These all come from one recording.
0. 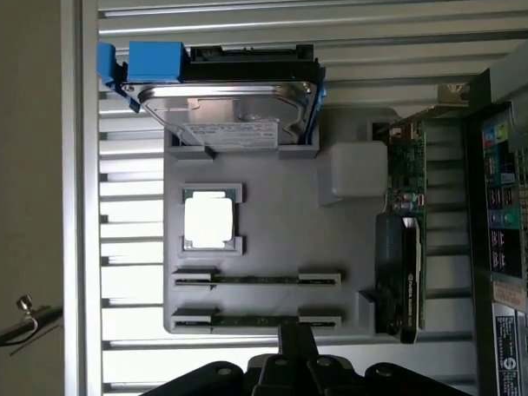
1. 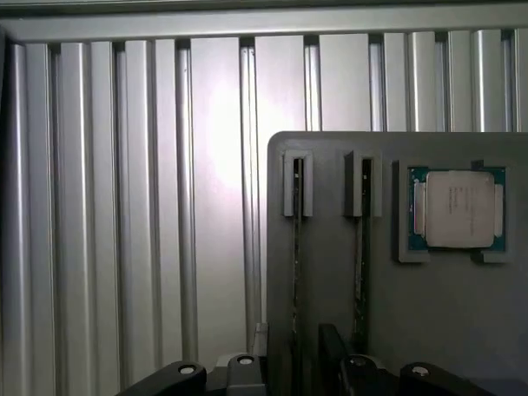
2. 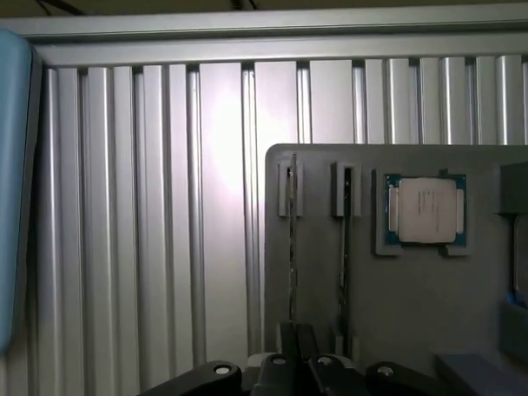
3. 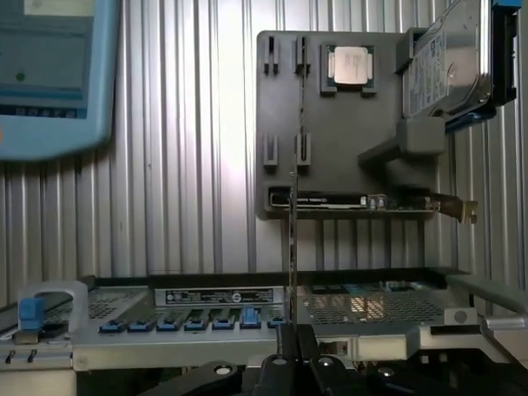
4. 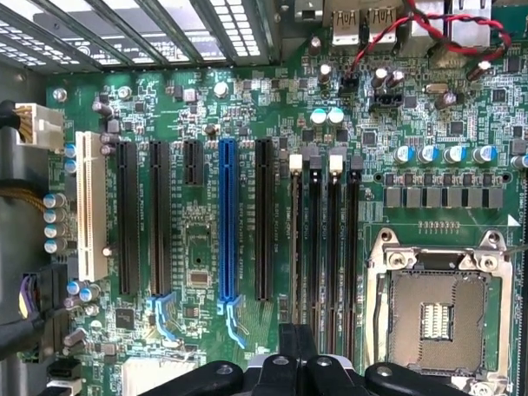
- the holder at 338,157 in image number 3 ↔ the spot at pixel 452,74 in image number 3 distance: 5.6 inches
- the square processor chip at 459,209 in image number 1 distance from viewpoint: 7.3 inches
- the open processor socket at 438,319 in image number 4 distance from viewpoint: 7.3 inches
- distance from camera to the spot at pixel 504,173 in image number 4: 7.1 inches
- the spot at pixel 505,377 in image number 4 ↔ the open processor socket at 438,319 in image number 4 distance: 1.9 inches
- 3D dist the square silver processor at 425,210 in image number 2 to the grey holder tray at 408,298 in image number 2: 2.4 inches
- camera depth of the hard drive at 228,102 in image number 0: 7.2 inches
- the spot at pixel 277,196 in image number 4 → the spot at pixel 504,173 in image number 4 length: 4.8 inches
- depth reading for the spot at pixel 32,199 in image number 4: 8.0 inches
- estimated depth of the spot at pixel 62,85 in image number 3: 14.4 inches
